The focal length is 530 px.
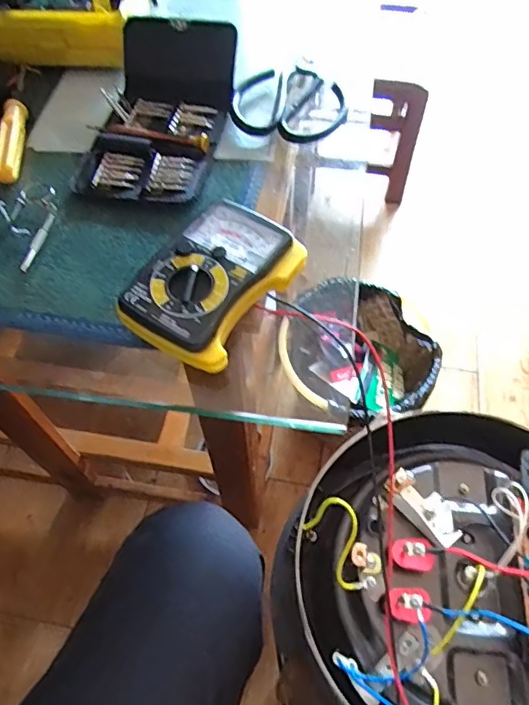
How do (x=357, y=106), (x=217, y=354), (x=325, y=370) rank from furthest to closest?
(x=357, y=106), (x=325, y=370), (x=217, y=354)

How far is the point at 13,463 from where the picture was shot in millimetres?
1015

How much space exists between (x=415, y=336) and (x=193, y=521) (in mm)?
580

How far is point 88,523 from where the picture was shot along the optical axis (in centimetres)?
93.8

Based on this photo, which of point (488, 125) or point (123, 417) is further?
point (488, 125)

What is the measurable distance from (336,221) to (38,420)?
84.8cm

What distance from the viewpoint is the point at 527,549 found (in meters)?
0.395

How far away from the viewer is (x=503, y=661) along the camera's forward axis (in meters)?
0.380

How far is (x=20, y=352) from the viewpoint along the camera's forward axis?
92.7cm

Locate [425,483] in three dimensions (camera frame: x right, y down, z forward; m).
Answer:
(0.137, 0.112, 0.450)

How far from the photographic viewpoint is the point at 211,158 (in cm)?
44.1

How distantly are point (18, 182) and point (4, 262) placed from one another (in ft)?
0.303

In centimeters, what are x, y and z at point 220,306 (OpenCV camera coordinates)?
(-2.7, -2.9, 32.5)

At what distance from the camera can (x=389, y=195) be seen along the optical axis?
1.380m

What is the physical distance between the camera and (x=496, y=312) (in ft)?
4.051

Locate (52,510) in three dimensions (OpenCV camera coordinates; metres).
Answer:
(-0.383, 0.286, 0.952)

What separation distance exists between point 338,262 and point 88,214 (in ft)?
2.933

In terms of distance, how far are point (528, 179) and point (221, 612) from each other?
1.449 metres

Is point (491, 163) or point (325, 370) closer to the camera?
point (325, 370)

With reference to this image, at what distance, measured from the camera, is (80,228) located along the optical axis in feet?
1.342

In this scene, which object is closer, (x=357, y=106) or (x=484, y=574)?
(x=484, y=574)

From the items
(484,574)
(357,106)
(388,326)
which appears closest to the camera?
(484,574)

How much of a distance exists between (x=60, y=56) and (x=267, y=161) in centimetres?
23.0
